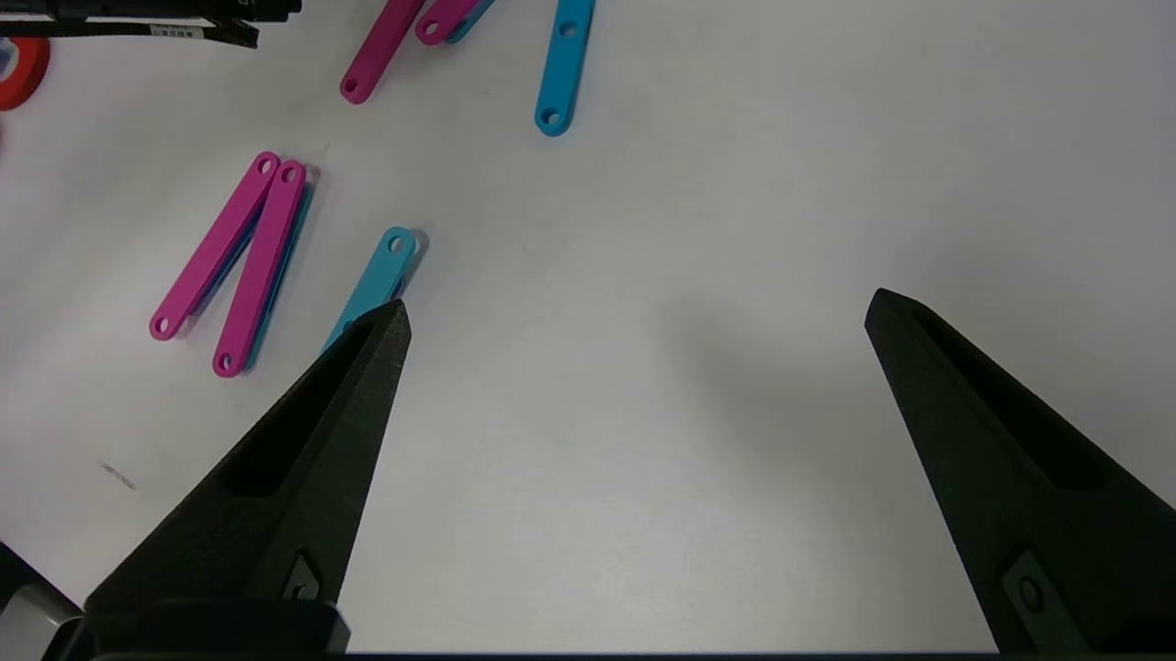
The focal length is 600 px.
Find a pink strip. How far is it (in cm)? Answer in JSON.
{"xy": [226, 232], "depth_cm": 34.8}
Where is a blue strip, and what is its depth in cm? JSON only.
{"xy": [553, 93], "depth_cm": 30.6}
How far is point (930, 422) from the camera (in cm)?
9.9
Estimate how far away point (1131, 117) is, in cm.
23.9
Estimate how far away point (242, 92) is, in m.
0.383
